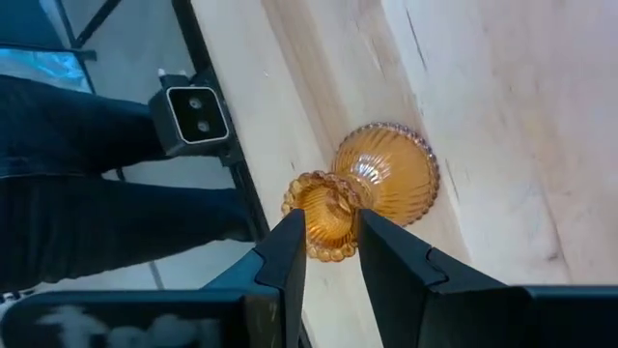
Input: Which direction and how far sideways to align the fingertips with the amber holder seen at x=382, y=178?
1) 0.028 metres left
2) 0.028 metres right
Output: 2
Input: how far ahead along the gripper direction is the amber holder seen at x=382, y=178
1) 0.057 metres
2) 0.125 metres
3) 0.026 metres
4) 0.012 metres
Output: 1
